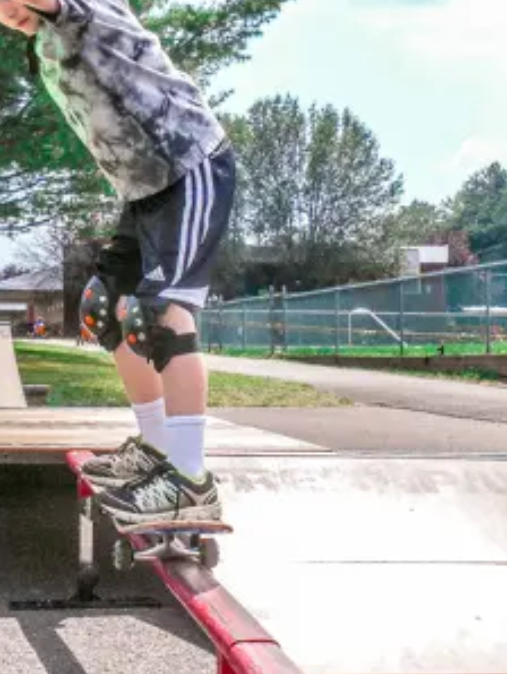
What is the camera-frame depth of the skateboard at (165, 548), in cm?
325.2
